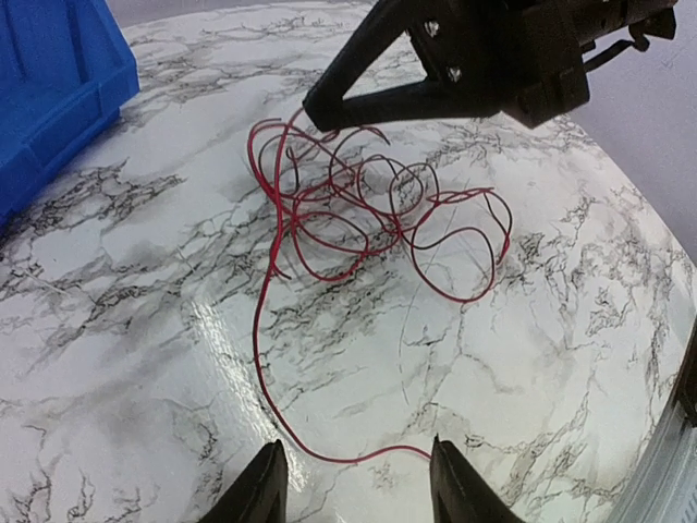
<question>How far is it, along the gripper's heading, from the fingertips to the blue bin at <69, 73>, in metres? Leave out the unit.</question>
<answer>0.226</answer>
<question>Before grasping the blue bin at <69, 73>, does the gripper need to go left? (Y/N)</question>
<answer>Y.</answer>
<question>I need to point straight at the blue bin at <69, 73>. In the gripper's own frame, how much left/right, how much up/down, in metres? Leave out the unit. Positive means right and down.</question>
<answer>[-0.266, -0.153]</answer>
